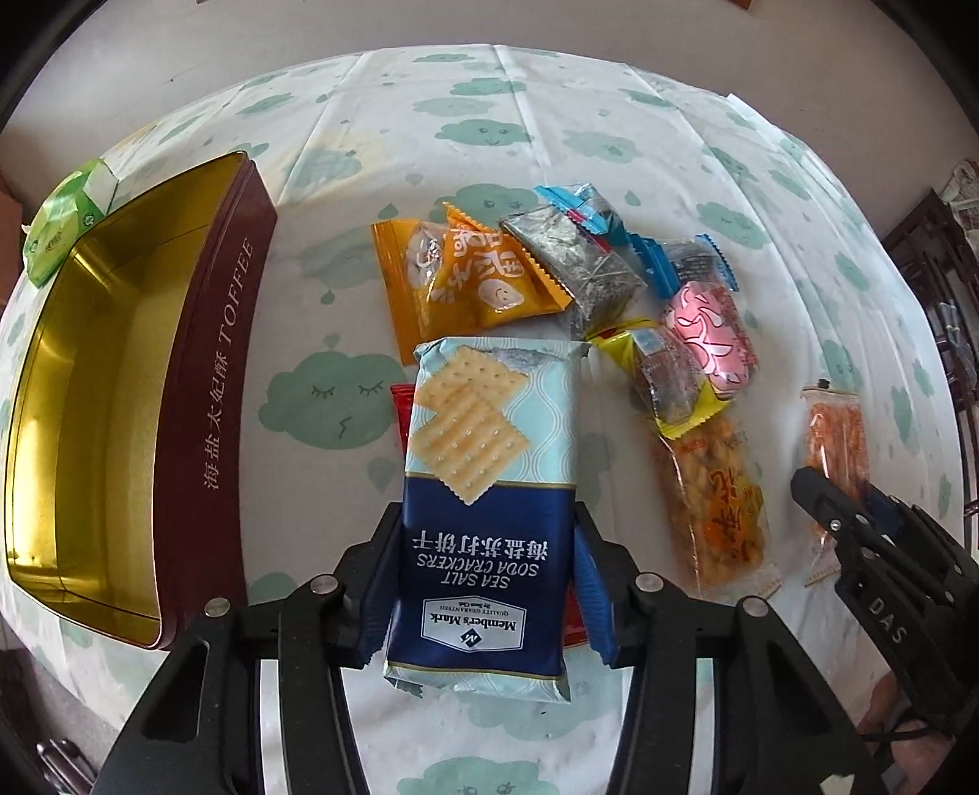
Check whether the width of the blue cracker pack at (484,578) is under 3 cm. no
What depth does the camera see the blue cracker pack at (484,578) at? 9.9 cm
